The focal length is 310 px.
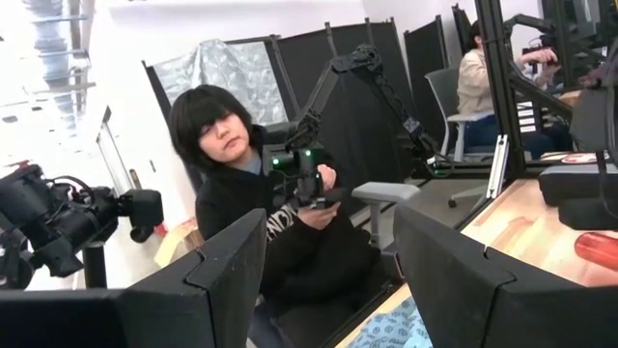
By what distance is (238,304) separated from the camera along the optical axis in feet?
0.26

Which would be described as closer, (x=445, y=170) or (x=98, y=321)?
(x=98, y=321)

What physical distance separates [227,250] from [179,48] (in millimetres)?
3121

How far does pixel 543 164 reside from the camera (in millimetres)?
701

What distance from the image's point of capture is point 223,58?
2350 mm

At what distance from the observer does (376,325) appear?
15.12 inches

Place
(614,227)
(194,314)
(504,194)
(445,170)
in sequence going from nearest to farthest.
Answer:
(194,314)
(614,227)
(504,194)
(445,170)

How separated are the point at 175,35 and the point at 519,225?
9.855 ft

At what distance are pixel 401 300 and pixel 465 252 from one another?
16.79 inches

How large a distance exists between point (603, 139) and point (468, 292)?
0.31 metres

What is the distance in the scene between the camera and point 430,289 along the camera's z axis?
8.0cm

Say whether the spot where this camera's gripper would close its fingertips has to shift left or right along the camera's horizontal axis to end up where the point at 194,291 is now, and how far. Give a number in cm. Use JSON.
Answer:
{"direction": "left", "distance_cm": 3.2}

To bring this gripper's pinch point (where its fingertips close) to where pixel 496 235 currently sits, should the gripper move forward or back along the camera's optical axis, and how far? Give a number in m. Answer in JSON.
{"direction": "forward", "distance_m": 0.426}

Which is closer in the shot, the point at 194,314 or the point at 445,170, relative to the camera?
the point at 194,314

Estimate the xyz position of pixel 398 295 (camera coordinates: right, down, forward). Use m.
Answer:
(0.134, 0.179, 0.461)

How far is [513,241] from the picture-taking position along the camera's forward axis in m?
0.51

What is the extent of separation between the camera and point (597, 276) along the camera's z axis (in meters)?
0.38

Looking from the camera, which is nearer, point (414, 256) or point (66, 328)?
point (66, 328)

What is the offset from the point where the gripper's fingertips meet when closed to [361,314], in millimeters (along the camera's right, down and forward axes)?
(67, 182, 336)

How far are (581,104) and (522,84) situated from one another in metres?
0.50

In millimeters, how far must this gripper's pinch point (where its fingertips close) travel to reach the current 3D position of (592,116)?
301

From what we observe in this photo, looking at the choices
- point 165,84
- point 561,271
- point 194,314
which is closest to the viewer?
point 194,314

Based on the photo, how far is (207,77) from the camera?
226.1 centimetres

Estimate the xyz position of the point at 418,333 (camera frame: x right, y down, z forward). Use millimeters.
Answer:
(126, 181, 355)

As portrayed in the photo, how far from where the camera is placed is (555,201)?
21.91 inches

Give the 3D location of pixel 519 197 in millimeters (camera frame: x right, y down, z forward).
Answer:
(435, 49, 637)
